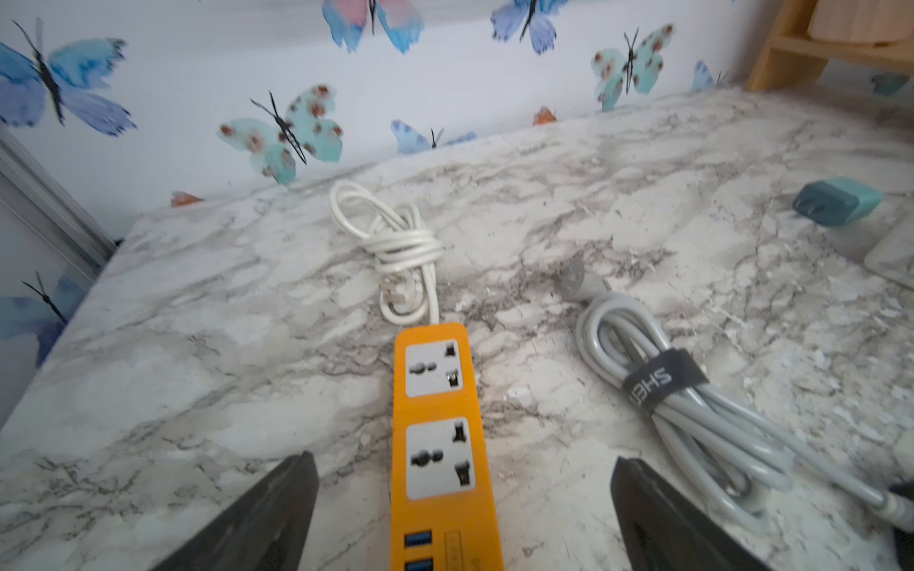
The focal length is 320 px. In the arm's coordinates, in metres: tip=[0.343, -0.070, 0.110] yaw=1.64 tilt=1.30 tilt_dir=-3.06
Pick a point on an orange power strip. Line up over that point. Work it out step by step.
Orange power strip: pixel (442, 522)
Spot straight below the gripper: (474, 537)
Error right in the picture: about -0.014 m
Error up in the picture: about 0.006 m
Picture right, in the arm's axes = (cos(yaw), sin(yaw)) = (cos(1.64), sin(1.64)) = (-0.069, 0.998)
Picture up, in the arm's axes = (-sin(yaw), cos(yaw)) = (-0.998, -0.069)
Move = error right * picture right + error up * picture up = -0.014 * (-0.069, 0.998) + 0.006 * (-0.998, -0.069) = (-0.005, -0.014) m
New position = tip + move = (0.343, -0.070) + (-0.005, -0.014) = (0.338, -0.084) m
Distance to move = sqrt((-0.005)^2 + (-0.014)^2) = 0.015 m
Lined up before moving (within 0.02 m)? 0.015 < 0.02, so yes
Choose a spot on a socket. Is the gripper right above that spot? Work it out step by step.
Socket: pixel (433, 359)
Spot straight below the gripper: (474, 537)
Error right in the picture: about -0.022 m
Error up in the picture: about 0.086 m
Picture right, in the arm's axes = (cos(yaw), sin(yaw)) = (cos(1.64), sin(1.64)) = (-0.069, 0.998)
Picture up, in the arm's axes = (-sin(yaw), cos(yaw)) = (-0.998, -0.069)
Move = error right * picture right + error up * picture up = -0.022 * (-0.069, 0.998) + 0.086 * (-0.998, -0.069) = (-0.084, -0.028) m
New position = tip + move = (0.343, -0.070) + (-0.084, -0.028) = (0.259, -0.098) m
Distance to move = sqrt((-0.084)^2 + (-0.028)^2) = 0.089 m
Lined up (within 0.02 m)? 0.089 >= 0.02, so no
